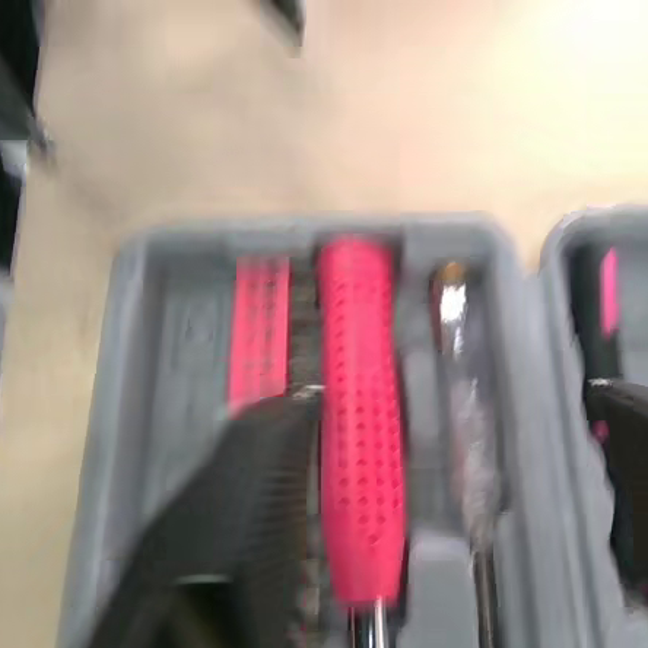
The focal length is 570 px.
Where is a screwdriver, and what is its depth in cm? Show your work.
Pixel: (362, 444)
Endpoints: (321, 469), (401, 468)
Apparent size = sqrt((401 - 321)^2 + (469 - 468)^2) = 80 px
Physical size: about 2.1 cm
Distance = focal length * physical size / apparent size = 570 * 2.1 / 80 = 15.0 cm
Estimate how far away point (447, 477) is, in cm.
15.4
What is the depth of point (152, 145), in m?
0.205
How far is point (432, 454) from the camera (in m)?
0.157
